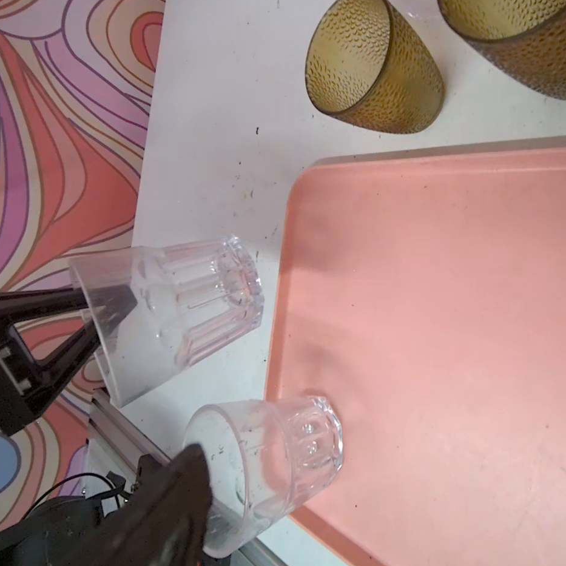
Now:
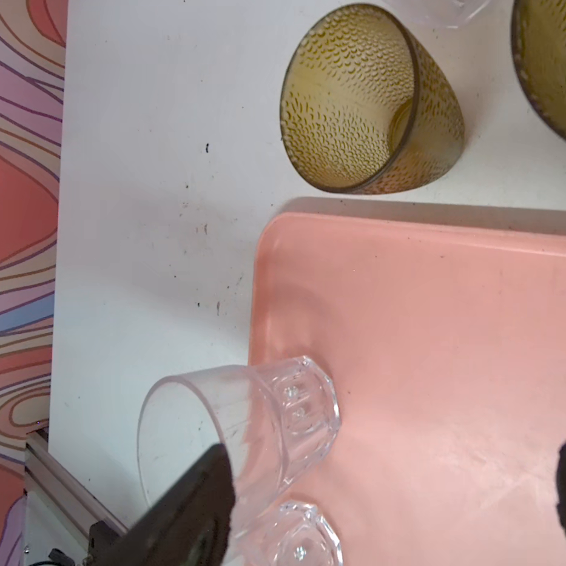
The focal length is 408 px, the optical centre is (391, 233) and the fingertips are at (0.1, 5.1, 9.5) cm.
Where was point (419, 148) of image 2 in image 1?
[399, 87]
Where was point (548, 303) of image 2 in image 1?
[500, 209]
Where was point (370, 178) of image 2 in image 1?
[359, 102]
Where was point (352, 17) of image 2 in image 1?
out of view
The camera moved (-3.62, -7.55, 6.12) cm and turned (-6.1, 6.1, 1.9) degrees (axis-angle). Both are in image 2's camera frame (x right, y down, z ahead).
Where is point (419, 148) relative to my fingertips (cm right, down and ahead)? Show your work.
Match in image 1: (399, 87)
Lens distortion: small
With the camera's turn undone = (399, 87) rotated by (6.1, -6.1, -1.9) degrees = (349, 36)
Shift in y = 36 - 148 = -112 px
Pixels from centre = 36 - 233 = -197 px
Depth = (focal length * move down - pixels from centre * move ahead) / shift = (408 * (-7.55) - (-197) * 6.12) / (-112) = (-3080.4 - (-1205.64)) / (-112) = -1874.76 / (-112) = 16.7 cm
Right of the camera: about 1.2 cm
Down from the camera: about -3.3 cm
From the fingertips = (right, down, depth) - fingertips = (1.2, -3.3, 16.7) - (0.1, 5.1, 9.5) = (1.1, -8.4, 7.2) cm
Between the fingers? no
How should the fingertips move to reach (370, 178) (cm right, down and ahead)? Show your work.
Match in image 1: (359, 102)
Lens distortion: small
With the camera's turn undone = (359, 102) rotated by (6.1, -6.1, -1.9) degrees = (307, 52)
Shift in y = 52 - 178 = -126 px
Pixels from centre = 52 - 233 = -181 px
Depth = (focal length * move down - pixels from centre * move ahead) / shift = (408 * (-7.55) - (-181) * 6.12) / (-126) = (-3080.4 - (-1107.72)) / (-126) = -1972.68 / (-126) = 15.7 cm
Right of the camera = (x - centre x) * depth / focal length = (370 - 391) * 15.7 / 408 = -0.8 cm
Down from the camera = (y - centre y) * depth / focal length = (178 - 233) * 15.7 / 408 = -2.1 cm
From the fingertips = (right, down, depth) - fingertips = (-0.8, -2.1, 15.7) - (0.1, 5.1, 9.5) = (-0.9, -7.2, 6.2) cm
Between the fingers? no
